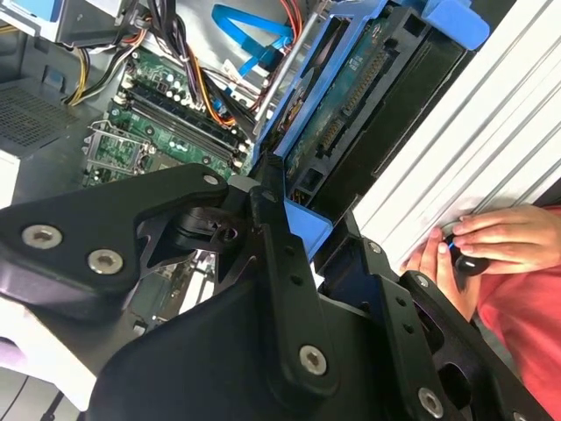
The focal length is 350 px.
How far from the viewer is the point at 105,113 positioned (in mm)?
417

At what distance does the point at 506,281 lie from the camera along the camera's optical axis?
27.02 inches

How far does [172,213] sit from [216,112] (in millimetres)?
300

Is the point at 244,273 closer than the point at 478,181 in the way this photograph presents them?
Yes

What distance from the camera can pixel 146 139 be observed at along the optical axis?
421 mm

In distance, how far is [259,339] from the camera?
7.0 centimetres

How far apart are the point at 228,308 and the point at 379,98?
0.264ft

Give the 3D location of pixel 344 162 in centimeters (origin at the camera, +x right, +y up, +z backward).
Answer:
(2.3, 1.6, -12.2)

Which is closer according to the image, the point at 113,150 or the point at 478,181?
the point at 113,150

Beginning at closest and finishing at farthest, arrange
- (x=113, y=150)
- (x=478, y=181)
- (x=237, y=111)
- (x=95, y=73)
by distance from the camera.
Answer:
(x=237, y=111), (x=95, y=73), (x=113, y=150), (x=478, y=181)

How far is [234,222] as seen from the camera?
11.1cm

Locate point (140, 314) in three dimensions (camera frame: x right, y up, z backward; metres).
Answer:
(-0.161, -0.123, -0.402)

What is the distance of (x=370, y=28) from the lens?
119mm

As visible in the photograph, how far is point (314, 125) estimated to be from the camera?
133 mm

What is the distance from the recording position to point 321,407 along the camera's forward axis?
0.06 m

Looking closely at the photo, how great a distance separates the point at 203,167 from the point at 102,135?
0.37m

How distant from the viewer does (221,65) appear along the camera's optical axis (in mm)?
397

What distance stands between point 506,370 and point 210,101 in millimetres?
337

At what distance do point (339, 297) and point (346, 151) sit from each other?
5.0 centimetres

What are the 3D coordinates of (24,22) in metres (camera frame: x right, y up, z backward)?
(-0.171, 0.125, -0.231)

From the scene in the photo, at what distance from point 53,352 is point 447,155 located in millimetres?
472

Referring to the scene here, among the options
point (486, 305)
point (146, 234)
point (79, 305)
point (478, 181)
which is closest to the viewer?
point (79, 305)
